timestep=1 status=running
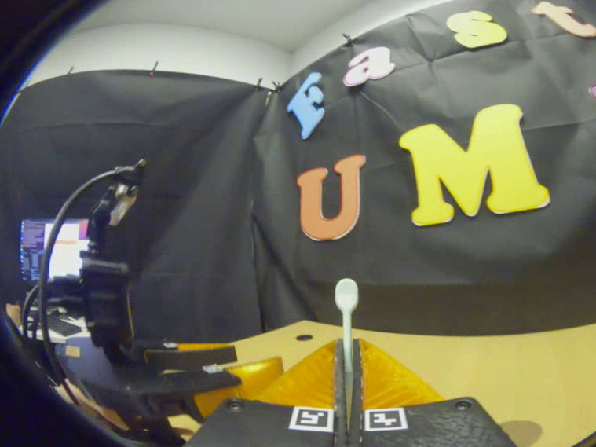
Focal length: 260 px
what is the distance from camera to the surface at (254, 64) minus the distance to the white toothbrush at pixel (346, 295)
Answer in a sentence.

Along the viewing axis, the surface at (254, 64) lies beyond the white toothbrush at pixel (346, 295) by 162.0 cm.

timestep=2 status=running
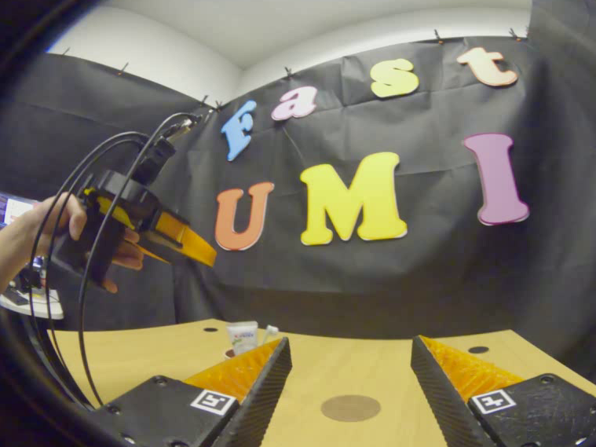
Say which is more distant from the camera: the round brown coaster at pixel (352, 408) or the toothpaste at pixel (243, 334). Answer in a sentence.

Checking the round brown coaster at pixel (352, 408) against the toothpaste at pixel (243, 334), the farther from the camera turns out to be the toothpaste.

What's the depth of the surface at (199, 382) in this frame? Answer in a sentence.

Along the camera's viewing axis, the surface at (199, 382) is 9.0 cm out.

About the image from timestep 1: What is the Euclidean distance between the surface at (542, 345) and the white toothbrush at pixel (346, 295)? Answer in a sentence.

The distance from the surface at (542, 345) to the white toothbrush at pixel (346, 295) is 54.7 cm.

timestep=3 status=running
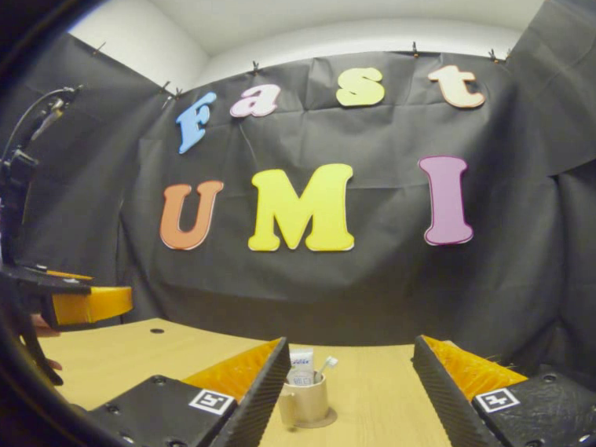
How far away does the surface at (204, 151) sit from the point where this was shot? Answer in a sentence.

In this image, the depth of the surface at (204, 151) is roughly 112.0 cm.

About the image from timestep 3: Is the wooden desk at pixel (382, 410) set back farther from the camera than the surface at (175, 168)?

no

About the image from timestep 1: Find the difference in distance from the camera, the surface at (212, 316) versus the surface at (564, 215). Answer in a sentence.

The surface at (212, 316) is farther from the camera than the surface at (564, 215) by 71.8 cm.

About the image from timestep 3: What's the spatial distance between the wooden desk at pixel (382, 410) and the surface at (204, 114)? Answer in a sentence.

The estimated distance from the surface at (204, 114) to the wooden desk at pixel (382, 410) is 156.3 cm.

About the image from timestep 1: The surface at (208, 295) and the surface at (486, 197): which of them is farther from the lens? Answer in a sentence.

Between the surface at (208, 295) and the surface at (486, 197), the more distant from the lens is the surface at (208, 295).

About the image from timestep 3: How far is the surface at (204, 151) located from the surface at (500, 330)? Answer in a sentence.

The distance of the surface at (204, 151) from the surface at (500, 330) is about 142.8 cm.

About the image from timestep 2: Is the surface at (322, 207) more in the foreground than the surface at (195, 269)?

yes

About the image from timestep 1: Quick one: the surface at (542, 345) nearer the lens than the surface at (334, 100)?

yes

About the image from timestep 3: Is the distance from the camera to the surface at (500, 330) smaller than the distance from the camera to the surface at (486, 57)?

yes

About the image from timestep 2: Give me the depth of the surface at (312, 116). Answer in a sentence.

The surface at (312, 116) has a depth from the camera of 105.1 cm.

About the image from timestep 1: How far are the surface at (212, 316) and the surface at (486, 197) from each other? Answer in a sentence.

The estimated distance from the surface at (486, 197) to the surface at (212, 316) is 113.1 cm.

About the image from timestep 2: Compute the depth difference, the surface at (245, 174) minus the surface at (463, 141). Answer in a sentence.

How much farther the surface at (245, 174) is than the surface at (463, 141) from the camera: 57.2 cm.

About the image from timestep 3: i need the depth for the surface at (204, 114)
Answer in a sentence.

Measured from the camera, the surface at (204, 114) is 123.3 cm away.

